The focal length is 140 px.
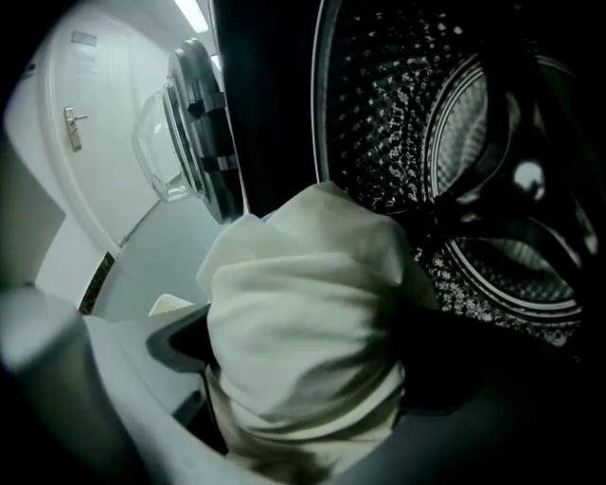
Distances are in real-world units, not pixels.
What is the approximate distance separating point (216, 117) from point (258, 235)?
0.586 ft

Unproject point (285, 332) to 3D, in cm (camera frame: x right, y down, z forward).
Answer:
(-0.9, 4.5, 6.2)

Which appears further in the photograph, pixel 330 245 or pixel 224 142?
pixel 224 142

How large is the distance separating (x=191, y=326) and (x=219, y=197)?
0.749ft

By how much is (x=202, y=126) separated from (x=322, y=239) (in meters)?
0.214

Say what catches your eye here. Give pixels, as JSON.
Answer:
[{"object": "white door", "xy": [66, 142]}, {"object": "strip light", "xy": [191, 13]}, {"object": "perforated steel drum", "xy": [378, 85]}]

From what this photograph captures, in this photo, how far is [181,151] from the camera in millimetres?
181

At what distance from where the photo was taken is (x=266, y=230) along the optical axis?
0.282 feet

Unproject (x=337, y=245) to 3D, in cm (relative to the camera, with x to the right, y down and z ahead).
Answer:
(1.9, 0.4, 8.0)

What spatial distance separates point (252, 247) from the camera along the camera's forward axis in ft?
0.271

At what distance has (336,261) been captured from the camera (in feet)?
0.238

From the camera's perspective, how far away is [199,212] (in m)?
0.681

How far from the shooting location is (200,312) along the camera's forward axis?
0.236ft

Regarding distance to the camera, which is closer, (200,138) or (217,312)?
(217,312)

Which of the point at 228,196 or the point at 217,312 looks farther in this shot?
the point at 228,196

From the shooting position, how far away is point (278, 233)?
86 millimetres

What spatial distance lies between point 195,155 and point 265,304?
0.256m

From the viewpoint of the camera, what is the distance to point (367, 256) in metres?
0.080
